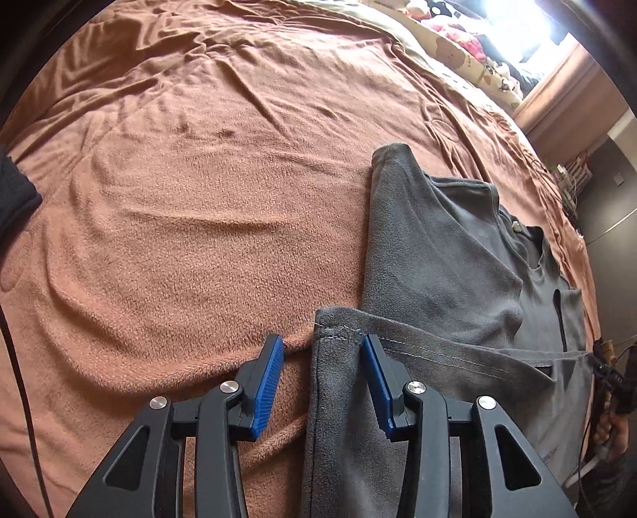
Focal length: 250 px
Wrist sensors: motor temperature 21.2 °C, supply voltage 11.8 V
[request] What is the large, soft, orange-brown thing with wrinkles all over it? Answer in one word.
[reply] Blanket
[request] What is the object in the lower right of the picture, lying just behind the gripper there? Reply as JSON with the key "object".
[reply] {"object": "grey garment"}
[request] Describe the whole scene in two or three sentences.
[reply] A grey garment lies partly folded on a soft, wrinkled, orange-brown cover. Two black grippers with blue pads reach in from the bottom of the picture. Bright light comes in at the top right, near some patterned fabric and a curtain.
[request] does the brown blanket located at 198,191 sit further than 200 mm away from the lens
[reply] nope
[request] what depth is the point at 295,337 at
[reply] around 124 mm
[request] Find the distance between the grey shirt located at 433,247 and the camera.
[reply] around 175 mm
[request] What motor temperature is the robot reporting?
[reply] 21.2 °C
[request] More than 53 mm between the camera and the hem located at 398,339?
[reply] yep
